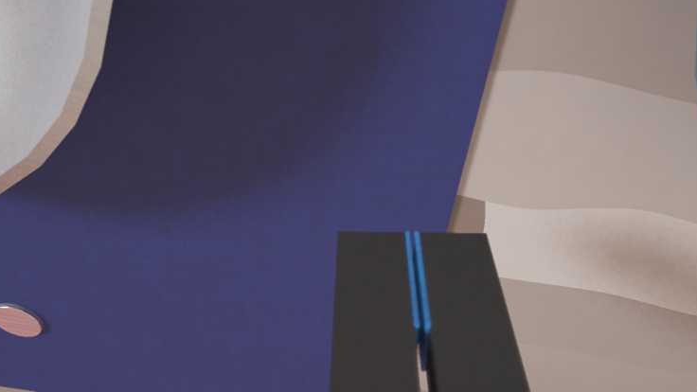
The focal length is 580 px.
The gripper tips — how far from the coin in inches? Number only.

7.2

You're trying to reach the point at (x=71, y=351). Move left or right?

left

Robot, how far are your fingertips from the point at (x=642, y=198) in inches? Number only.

3.2

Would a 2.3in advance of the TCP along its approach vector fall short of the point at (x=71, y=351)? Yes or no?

Yes

